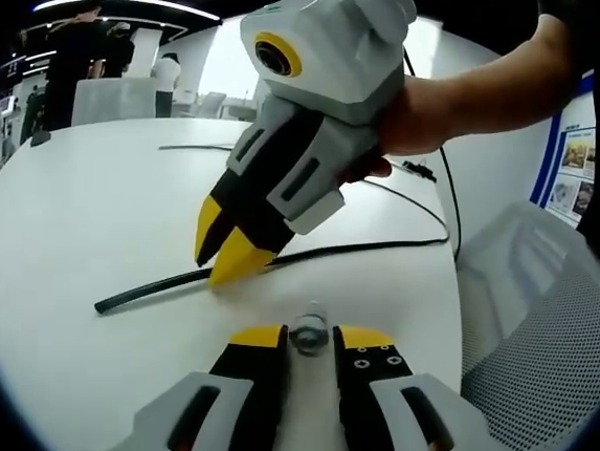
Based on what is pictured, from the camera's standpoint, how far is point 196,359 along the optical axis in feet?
0.31

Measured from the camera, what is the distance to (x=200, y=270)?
144mm

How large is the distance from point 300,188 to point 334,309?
96 mm

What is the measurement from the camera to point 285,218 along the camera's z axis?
0.12 m

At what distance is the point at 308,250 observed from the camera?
21.0 cm

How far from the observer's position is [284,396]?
0.09 meters

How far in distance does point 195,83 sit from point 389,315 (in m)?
5.62

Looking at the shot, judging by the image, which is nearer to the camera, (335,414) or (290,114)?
(335,414)

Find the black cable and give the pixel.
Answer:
(150, 291)

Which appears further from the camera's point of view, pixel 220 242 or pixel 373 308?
pixel 373 308

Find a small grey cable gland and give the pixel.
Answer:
(310, 331)

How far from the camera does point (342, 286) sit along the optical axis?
0.595ft

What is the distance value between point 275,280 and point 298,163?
0.312 feet

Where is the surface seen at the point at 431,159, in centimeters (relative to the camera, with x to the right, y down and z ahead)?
(140.9, -70.9, 200.3)

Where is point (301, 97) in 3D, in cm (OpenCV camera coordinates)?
(0.0, -6.9, 10.6)

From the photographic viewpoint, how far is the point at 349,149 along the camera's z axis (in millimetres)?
103

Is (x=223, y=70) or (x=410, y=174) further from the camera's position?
(x=223, y=70)

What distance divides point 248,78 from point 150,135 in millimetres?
3576

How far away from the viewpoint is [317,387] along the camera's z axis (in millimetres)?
97
